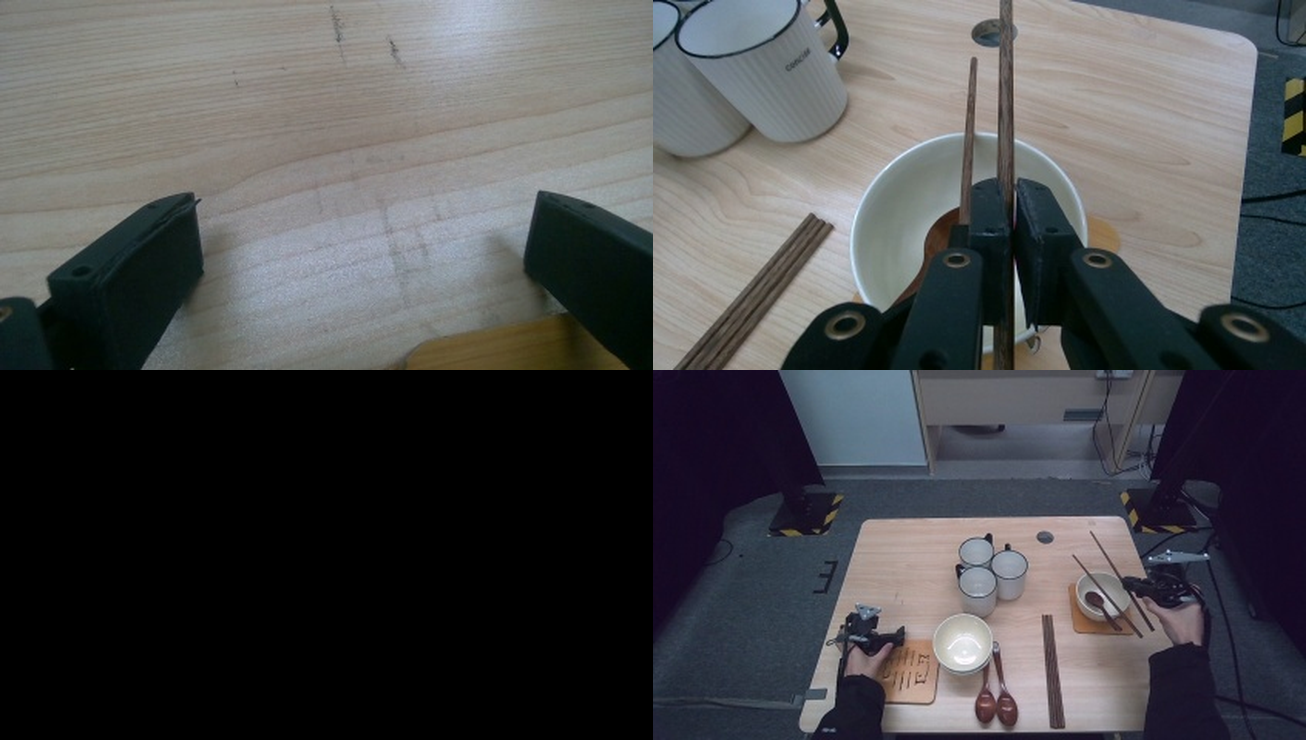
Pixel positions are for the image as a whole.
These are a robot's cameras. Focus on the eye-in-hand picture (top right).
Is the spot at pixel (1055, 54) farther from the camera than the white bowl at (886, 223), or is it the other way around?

the spot at pixel (1055, 54)

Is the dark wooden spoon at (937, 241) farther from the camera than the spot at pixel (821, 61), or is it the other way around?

the spot at pixel (821, 61)

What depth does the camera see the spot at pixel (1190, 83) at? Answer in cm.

approx. 30.1 centimetres

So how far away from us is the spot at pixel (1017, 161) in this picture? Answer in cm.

approx. 20.1 centimetres

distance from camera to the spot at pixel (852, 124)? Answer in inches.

approx. 12.0 inches

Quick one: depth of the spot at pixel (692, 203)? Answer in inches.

approx. 10.7 inches

